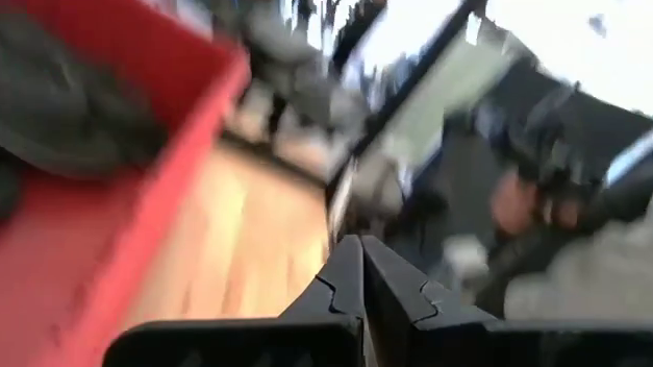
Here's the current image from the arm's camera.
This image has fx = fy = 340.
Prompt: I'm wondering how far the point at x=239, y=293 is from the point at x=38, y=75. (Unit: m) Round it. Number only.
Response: 0.34

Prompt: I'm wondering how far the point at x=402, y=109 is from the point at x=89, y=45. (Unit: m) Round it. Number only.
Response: 0.55

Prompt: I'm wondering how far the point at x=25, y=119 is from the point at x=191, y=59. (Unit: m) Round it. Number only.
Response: 0.25

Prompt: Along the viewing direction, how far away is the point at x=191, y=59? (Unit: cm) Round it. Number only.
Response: 53

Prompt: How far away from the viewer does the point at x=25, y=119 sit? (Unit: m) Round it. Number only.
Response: 0.34

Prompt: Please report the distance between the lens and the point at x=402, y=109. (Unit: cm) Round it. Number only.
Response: 69

